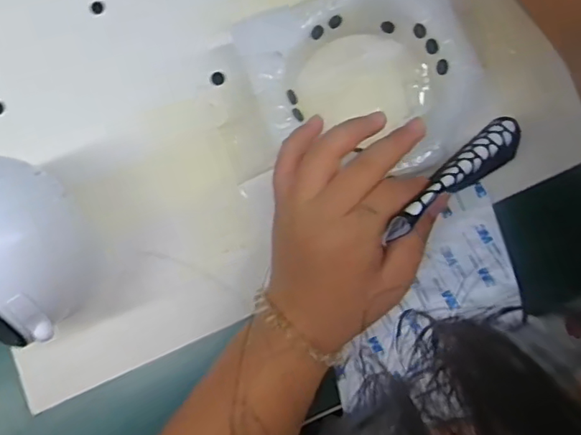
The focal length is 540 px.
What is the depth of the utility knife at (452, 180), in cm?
29.6
